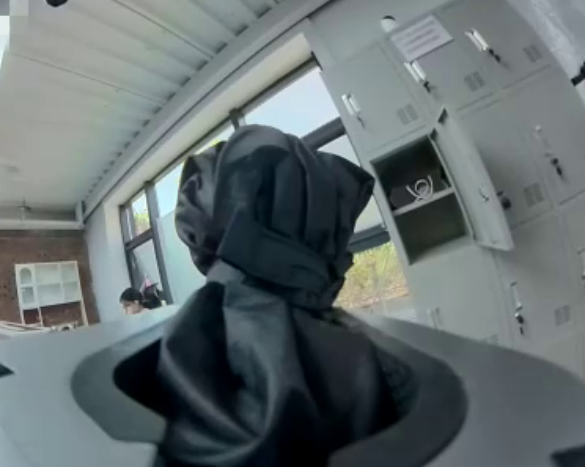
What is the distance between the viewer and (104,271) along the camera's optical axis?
9.727 feet

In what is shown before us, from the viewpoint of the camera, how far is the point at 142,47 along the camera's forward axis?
1.261 m

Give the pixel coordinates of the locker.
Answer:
(431,198)

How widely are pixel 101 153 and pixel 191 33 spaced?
189.5cm

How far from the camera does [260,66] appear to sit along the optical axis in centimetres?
157.7

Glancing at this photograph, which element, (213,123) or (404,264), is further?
(213,123)

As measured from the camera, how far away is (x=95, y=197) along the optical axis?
9.433 feet

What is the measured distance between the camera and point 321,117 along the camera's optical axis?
172.6 cm

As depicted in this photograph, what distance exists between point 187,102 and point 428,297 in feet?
7.366

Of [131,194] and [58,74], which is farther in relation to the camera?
[131,194]

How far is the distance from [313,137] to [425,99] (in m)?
1.011

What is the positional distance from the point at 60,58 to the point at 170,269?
239.5cm

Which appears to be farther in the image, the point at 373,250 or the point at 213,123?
the point at 213,123

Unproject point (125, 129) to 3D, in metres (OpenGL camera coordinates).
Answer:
(-1.827, 1.077, -2.041)

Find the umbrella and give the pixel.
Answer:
(266, 211)

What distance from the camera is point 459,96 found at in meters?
0.677

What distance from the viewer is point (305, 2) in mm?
1202

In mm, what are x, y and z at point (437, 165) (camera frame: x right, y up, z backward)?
(641, 271, -934)

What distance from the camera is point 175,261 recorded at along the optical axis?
2.582 meters
